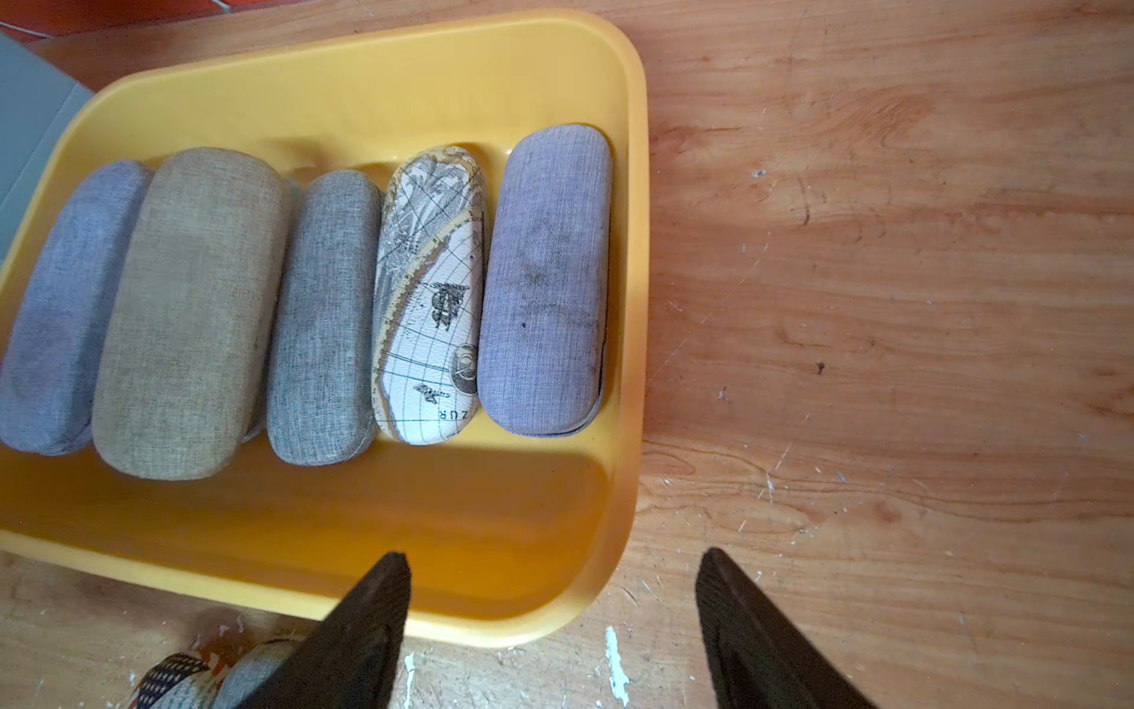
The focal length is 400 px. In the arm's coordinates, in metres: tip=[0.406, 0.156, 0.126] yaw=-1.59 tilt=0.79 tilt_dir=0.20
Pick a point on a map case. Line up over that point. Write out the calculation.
Map case: pixel (429, 293)
Where the gripper would land: (583, 549)
Offset right in the picture: about -0.081 m
Offset up in the picture: about 0.103 m
Picture right, in the arm's axes = (cos(yaw), sin(yaw)) = (cos(-1.59), sin(-1.59)) = (-0.019, -1.000)
Picture up, in the arm's axes = (-sin(yaw), cos(yaw)) = (1.000, -0.019)
Move = offset right * picture right + offset up * picture up = -0.081 * (-0.019, -1.000) + 0.103 * (1.000, -0.019) = (0.105, 0.079) m
Goal = tip + move = (0.406, 0.156) + (0.105, 0.079) = (0.511, 0.235) m
Length of the move = sqrt(0.105^2 + 0.079^2) = 0.131 m
Lined up before moving (within 0.02 m)? 0.131 >= 0.02, so no
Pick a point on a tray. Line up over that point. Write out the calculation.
Tray: pixel (636, 246)
Where the gripper would land: (583, 549)
Offset right in the picture: about 0.022 m
Offset up in the picture: about 0.099 m
Picture right, in the arm's axes = (cos(yaw), sin(yaw)) = (cos(-1.59), sin(-1.59)) = (-0.019, -1.000)
Picture up, in the arm's axes = (-sin(yaw), cos(yaw)) = (1.000, -0.019)
Move = offset right * picture right + offset up * picture up = 0.022 * (-0.019, -1.000) + 0.099 * (1.000, -0.019) = (0.099, -0.024) m
Goal = tip + move = (0.406, 0.156) + (0.099, -0.024) = (0.505, 0.132) m
Length of the move = sqrt(0.099^2 + (-0.024)^2) = 0.102 m
Lined up before moving (within 0.02 m)? 0.102 >= 0.02, so no
